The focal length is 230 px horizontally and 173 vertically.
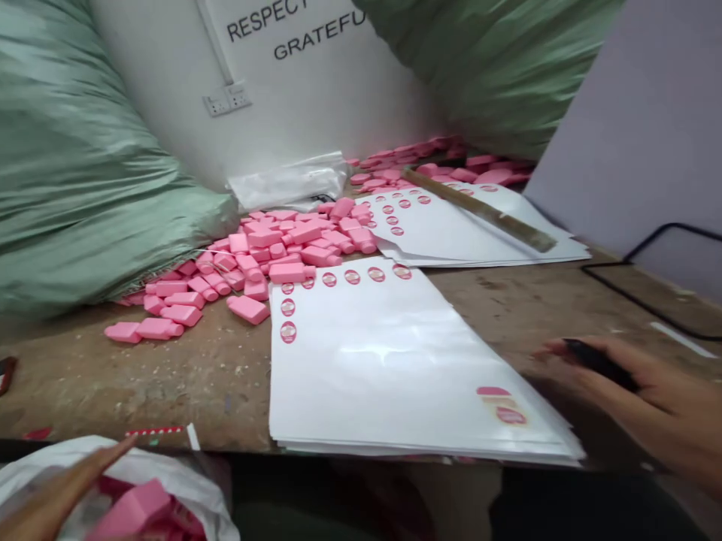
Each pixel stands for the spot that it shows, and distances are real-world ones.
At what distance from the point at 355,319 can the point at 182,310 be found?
31.3cm

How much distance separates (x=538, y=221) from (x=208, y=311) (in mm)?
655

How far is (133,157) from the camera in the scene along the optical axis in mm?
441

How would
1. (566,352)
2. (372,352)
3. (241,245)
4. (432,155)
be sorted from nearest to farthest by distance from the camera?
1. (566,352)
2. (372,352)
3. (241,245)
4. (432,155)

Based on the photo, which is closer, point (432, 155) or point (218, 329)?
point (218, 329)

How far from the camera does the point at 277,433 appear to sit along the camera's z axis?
24.2 cm

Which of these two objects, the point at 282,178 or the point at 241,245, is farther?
the point at 282,178

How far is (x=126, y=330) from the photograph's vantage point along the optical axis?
12.48 inches

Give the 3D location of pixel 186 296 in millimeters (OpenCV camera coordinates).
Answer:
(-334, 72, 387)

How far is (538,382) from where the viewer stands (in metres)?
0.358

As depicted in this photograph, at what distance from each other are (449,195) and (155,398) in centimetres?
78.6

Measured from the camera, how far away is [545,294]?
0.480 meters

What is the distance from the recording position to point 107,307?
401 millimetres

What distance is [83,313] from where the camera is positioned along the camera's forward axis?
37.6 centimetres

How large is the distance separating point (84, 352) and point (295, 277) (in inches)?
19.36

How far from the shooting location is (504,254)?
1.765 ft

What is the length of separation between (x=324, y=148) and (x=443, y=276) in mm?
887

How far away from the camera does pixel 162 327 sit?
0.332 m

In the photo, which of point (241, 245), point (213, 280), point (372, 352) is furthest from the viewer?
point (241, 245)

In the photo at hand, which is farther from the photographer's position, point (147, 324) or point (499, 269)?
point (499, 269)

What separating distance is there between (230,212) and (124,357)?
0.484m

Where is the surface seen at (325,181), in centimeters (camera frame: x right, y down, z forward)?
(-10.3, -35.6, 74.0)

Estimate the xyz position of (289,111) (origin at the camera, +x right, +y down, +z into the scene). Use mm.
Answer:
(-252, -799, 865)
